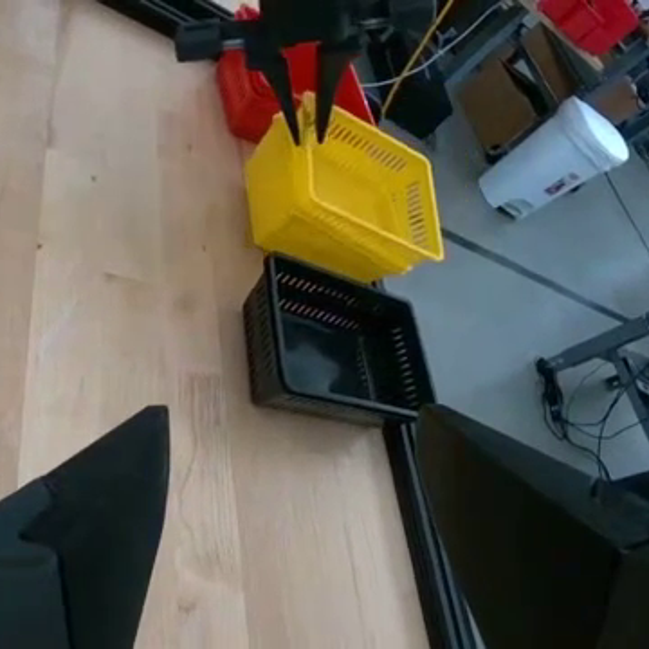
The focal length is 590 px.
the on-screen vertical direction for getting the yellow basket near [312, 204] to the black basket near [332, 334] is down
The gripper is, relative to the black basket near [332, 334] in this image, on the left.
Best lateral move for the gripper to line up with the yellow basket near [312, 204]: right.
